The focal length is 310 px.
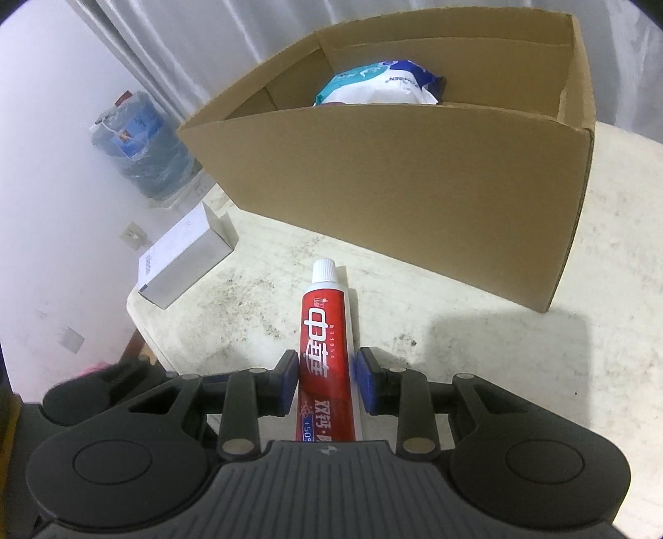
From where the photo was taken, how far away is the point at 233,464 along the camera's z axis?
4.7cm

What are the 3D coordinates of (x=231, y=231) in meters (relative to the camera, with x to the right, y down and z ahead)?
(-0.096, -0.043, 0.275)

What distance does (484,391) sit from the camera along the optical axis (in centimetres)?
7.3

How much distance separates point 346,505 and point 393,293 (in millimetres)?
143

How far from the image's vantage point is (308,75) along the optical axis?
0.28 m

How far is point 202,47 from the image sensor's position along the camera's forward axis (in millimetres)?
459

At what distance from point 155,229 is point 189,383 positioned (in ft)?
3.29

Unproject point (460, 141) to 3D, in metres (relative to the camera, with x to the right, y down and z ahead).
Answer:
(0.041, -0.043, 0.082)

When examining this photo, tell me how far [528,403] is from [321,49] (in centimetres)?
37.1

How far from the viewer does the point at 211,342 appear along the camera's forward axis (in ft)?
0.70

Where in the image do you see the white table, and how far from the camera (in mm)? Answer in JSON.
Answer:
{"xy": [249, 315], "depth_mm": 214}

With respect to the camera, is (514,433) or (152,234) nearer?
(514,433)

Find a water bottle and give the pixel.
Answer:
(141, 141)

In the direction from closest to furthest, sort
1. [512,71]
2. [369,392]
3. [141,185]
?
[369,392]
[512,71]
[141,185]

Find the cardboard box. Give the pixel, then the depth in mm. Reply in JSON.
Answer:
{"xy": [414, 187], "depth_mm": 116}

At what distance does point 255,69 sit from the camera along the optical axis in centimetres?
24.6

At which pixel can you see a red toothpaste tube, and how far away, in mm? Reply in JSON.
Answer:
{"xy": [327, 332], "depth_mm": 130}

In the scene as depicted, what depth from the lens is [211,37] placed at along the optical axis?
0.43 metres

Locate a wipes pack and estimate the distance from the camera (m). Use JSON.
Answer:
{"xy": [381, 83], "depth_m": 0.215}

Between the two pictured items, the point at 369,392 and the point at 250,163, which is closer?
the point at 369,392

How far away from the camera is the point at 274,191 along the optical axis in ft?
0.67

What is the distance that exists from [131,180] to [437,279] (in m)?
0.95
